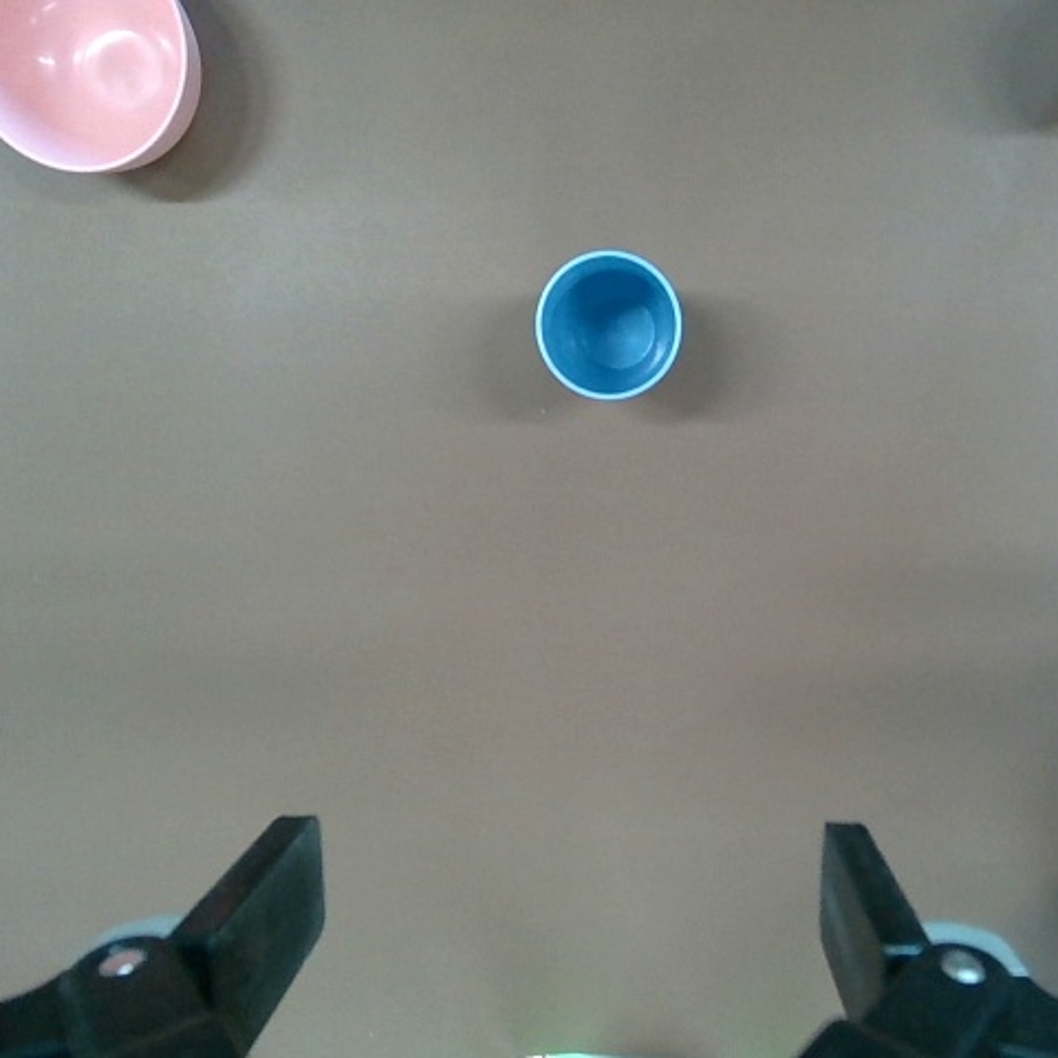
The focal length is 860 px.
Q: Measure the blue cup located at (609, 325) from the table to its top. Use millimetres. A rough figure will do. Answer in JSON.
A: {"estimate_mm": 87}
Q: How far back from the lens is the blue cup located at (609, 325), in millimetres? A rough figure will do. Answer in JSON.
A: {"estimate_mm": 559}
